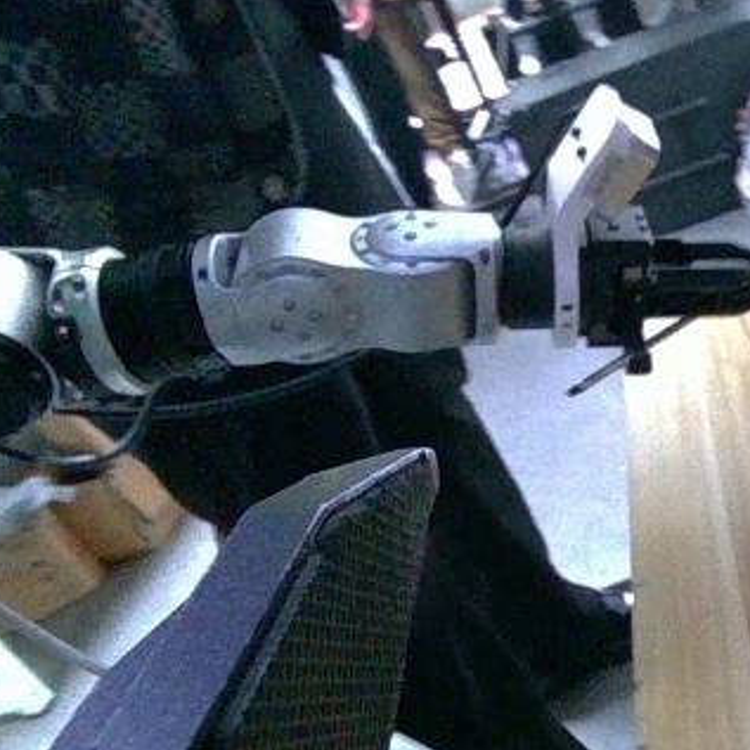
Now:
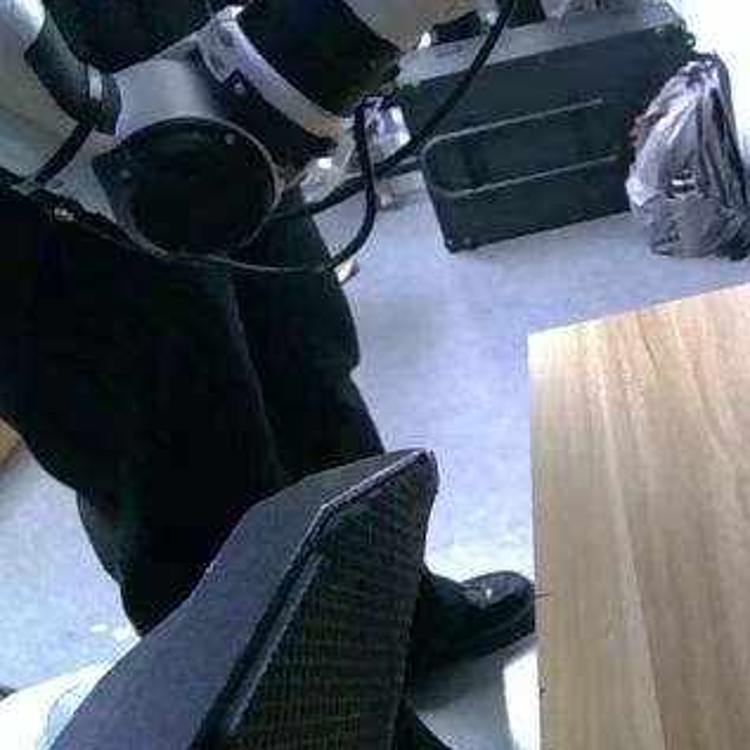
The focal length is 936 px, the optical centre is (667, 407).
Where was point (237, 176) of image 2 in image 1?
moved
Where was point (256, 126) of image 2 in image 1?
moved
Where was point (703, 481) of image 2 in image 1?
out of view
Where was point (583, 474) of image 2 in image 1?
[680, 458]
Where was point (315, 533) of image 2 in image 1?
on the gripper
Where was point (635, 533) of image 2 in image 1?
[734, 513]
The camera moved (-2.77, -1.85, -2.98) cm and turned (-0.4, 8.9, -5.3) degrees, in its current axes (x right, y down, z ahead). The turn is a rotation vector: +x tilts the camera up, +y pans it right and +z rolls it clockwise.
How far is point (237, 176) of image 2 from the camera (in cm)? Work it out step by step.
Same point in image 1: it moved, so can't triangulate
Estimated depth ≈ 37.0 cm
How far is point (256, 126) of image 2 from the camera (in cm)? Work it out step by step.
Same point in image 1: it moved, so can't triangulate
Estimated depth ≈ 37.5 cm
